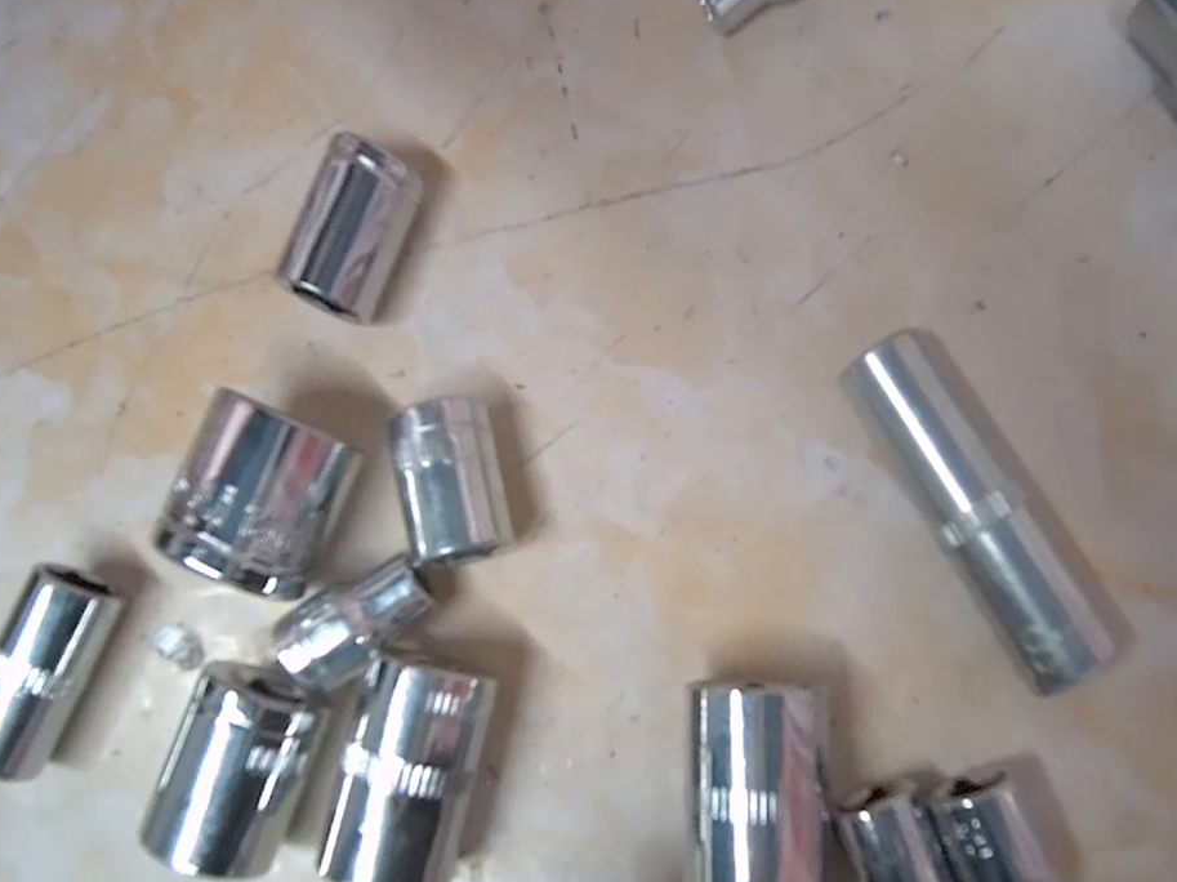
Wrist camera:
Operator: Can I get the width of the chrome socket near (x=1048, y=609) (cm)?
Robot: Around 1.3 centimetres.
